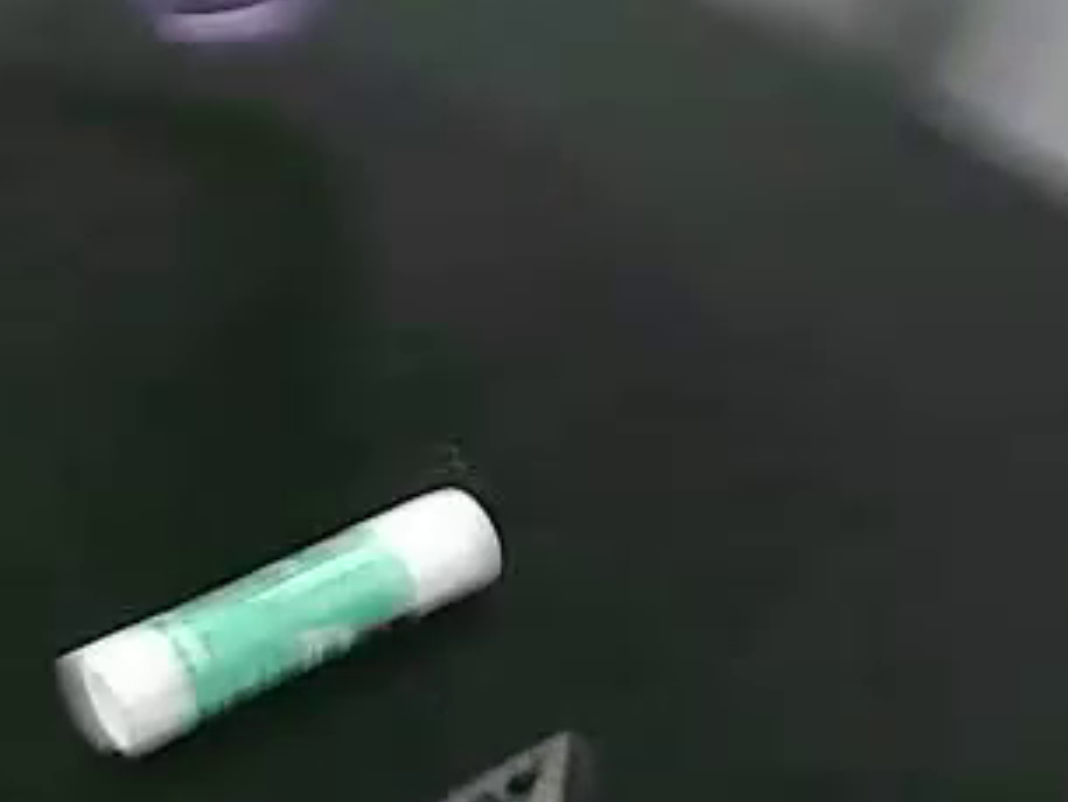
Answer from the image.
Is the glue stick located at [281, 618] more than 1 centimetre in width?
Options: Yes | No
Yes

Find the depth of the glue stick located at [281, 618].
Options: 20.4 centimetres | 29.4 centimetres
29.4 centimetres

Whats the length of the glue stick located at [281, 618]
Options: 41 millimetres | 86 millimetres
86 millimetres

